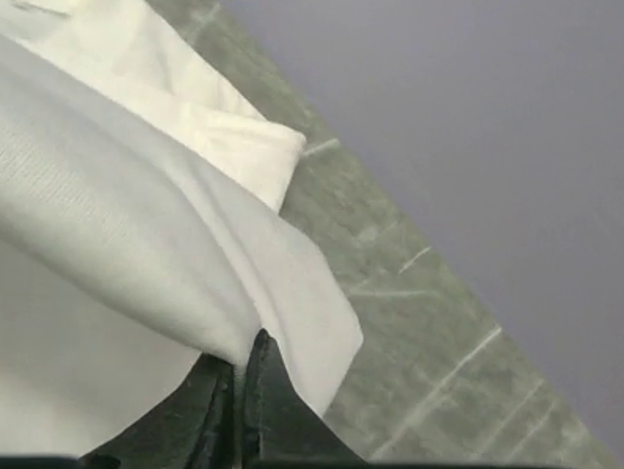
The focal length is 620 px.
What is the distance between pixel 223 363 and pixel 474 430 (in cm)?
25.8

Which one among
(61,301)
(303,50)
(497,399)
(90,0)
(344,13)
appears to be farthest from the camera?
(497,399)

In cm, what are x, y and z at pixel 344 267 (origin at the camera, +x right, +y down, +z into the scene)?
(1.6, 1.7, 31.9)

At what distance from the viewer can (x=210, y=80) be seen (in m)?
0.302

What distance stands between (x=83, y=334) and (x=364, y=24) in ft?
0.624

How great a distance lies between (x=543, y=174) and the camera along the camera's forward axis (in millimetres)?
299

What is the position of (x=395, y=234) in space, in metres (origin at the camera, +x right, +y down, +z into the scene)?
(0.046, 0.000, 0.347)

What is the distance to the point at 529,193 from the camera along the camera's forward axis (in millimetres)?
310

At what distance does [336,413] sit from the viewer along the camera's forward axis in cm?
29.3

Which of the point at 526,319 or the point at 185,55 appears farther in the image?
the point at 526,319

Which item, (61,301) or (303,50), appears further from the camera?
(303,50)

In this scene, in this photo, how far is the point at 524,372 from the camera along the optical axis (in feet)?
1.238

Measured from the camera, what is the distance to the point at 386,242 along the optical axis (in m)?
0.341

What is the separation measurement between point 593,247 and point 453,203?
0.233 feet

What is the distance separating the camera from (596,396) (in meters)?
0.377

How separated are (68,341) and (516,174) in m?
0.219

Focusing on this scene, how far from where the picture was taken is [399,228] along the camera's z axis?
34.9 cm

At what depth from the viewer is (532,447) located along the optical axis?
364 mm

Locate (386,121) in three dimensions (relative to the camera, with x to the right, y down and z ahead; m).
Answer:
(0.037, -0.057, 0.323)

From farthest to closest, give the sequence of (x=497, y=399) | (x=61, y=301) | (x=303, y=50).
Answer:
(x=497, y=399) → (x=303, y=50) → (x=61, y=301)

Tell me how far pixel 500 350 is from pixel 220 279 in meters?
0.277

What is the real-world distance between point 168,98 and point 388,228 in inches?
5.40

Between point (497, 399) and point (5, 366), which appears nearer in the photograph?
point (5, 366)
